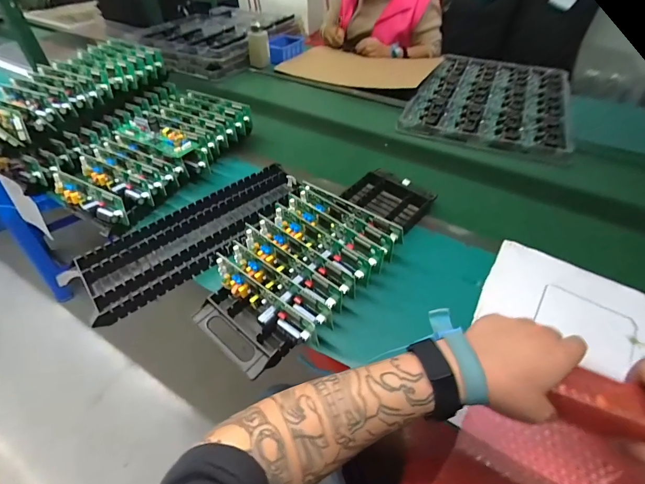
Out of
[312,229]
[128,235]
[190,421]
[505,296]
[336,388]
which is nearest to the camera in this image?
[336,388]

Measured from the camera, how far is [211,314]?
1.650 feet

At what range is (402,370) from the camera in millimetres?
305

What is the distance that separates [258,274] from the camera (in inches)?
20.10

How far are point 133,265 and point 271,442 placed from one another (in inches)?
16.83

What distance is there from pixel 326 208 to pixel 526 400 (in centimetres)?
37.6

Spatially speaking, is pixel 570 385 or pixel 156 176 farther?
pixel 156 176

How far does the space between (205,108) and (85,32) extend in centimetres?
108.4

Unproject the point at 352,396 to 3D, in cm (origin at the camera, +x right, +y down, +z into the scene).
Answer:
(2.6, 13.1, 29.8)

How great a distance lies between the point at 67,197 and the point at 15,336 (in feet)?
4.129

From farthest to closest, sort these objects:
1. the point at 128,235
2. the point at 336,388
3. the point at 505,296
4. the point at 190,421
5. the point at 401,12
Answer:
the point at 401,12 → the point at 190,421 → the point at 505,296 → the point at 128,235 → the point at 336,388

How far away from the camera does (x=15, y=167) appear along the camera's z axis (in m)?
0.707

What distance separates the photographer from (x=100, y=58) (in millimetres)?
815

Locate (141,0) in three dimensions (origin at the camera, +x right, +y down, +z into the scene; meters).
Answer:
(-0.661, -0.880, 1.274)

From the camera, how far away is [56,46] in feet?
4.515

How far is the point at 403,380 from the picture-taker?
297mm

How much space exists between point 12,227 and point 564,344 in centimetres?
159.1

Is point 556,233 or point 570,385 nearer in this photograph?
point 570,385

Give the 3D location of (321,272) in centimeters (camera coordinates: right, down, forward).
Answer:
(-0.1, 4.3, 50.2)

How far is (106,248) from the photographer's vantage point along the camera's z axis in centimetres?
58.6

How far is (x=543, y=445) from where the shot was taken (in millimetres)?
376

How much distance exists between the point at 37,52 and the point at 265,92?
0.656m

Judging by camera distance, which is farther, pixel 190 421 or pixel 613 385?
pixel 190 421
